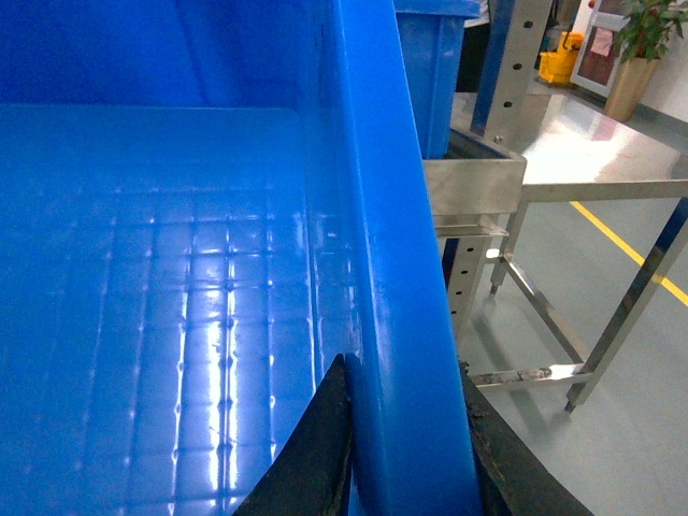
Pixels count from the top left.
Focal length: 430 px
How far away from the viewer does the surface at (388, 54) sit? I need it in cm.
9.8 cm
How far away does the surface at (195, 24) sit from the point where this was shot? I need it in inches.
9.8 in
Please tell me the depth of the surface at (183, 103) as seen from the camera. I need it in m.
0.285 m
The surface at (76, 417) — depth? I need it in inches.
7.9 in
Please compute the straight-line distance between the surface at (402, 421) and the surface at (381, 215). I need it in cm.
3.7 cm
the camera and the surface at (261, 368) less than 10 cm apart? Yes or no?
no
